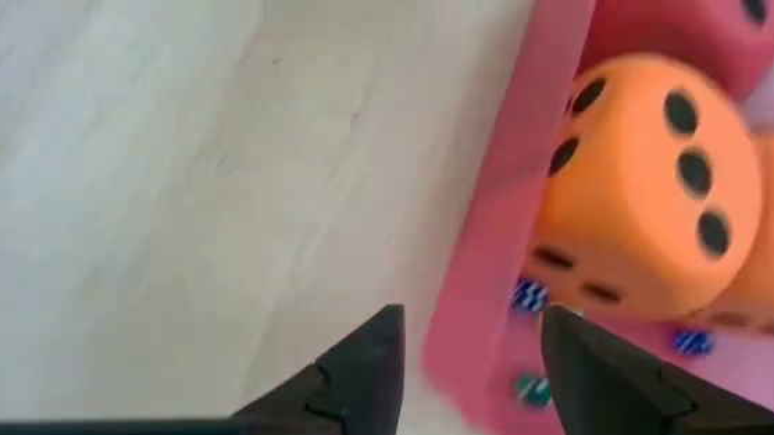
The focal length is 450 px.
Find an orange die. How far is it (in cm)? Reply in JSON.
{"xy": [651, 214], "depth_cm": 15.0}
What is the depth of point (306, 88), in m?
0.19
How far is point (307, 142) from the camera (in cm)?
18.3
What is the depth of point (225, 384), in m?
0.16
